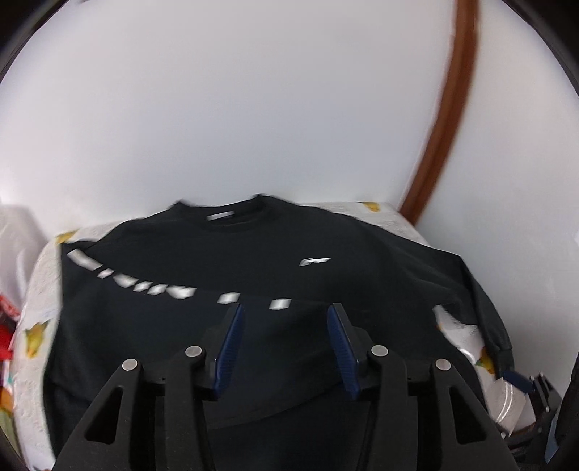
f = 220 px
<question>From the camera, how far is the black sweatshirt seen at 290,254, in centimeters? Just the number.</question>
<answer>33.3</answer>
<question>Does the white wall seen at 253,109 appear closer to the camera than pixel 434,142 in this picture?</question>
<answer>yes</answer>
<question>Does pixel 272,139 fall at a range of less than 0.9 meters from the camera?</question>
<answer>yes</answer>
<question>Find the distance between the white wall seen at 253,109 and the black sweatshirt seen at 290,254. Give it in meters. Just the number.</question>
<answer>0.264</answer>
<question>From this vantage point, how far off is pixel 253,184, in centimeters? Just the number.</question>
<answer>44.4</answer>
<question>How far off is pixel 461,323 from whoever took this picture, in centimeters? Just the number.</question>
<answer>27.2</answer>
